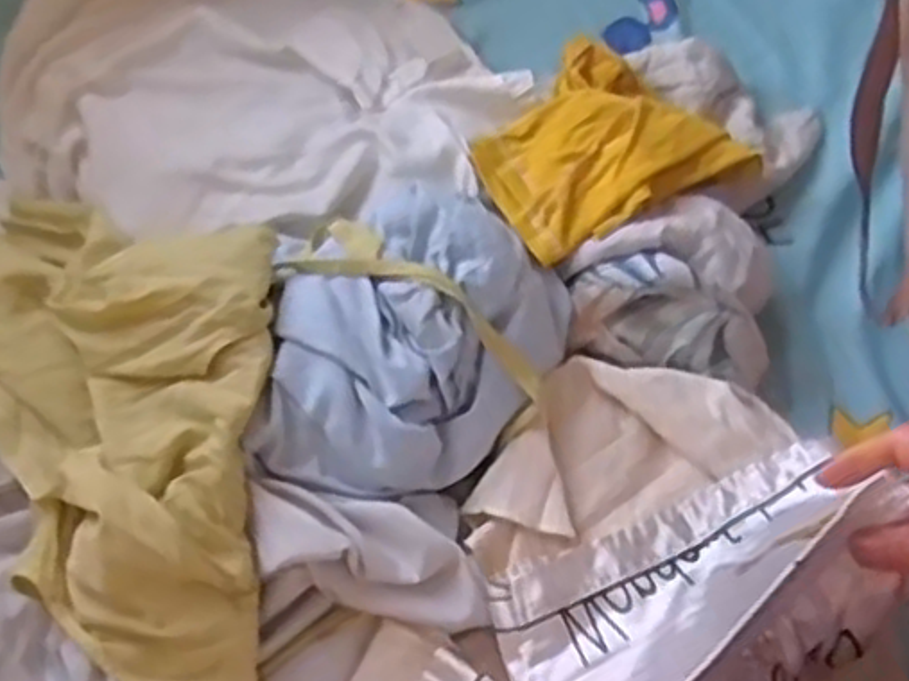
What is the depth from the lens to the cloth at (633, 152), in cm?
88.1
